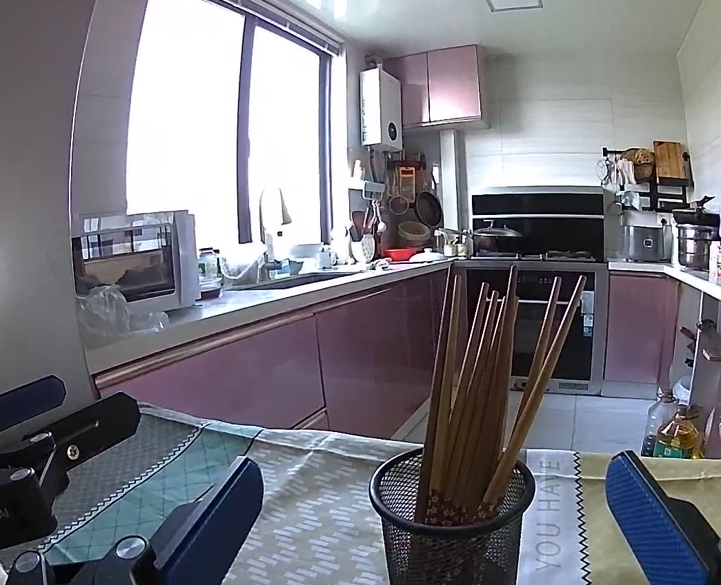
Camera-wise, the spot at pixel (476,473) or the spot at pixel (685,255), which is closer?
It's the spot at pixel (476,473).
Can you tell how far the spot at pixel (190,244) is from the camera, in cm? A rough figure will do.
About 104 centimetres from the camera.
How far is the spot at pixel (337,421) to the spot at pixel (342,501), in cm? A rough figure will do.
Approximately 106 centimetres.
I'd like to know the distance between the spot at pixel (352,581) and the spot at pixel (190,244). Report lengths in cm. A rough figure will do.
96 centimetres
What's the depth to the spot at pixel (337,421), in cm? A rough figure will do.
137 centimetres, roughly.
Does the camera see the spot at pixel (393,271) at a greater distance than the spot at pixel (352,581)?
Yes
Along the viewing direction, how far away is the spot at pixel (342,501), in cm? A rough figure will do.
Looks like 34 centimetres.
